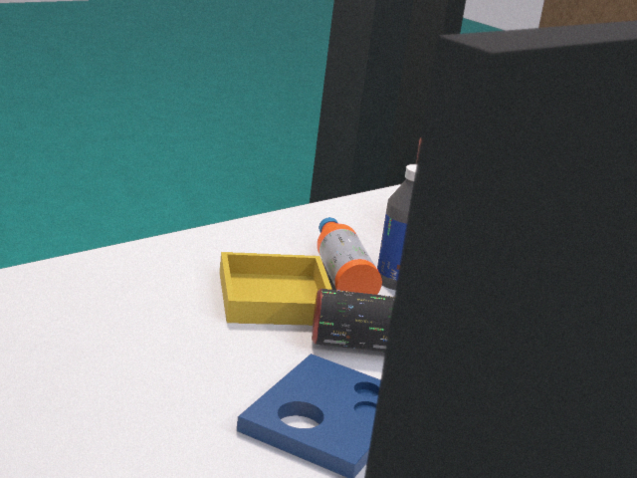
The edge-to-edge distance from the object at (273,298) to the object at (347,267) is 0.5 centimetres.
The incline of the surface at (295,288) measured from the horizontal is 0 degrees.
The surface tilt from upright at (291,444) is 1 degree.
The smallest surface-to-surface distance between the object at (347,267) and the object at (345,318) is 6.4 centimetres.
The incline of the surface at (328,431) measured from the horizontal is 0 degrees.
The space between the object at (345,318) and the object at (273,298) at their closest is 0.4 centimetres.
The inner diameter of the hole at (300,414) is 4.8 centimetres.
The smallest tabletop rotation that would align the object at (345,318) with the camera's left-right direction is 1 degree.
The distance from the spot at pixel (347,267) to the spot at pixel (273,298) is 10.3 centimetres.
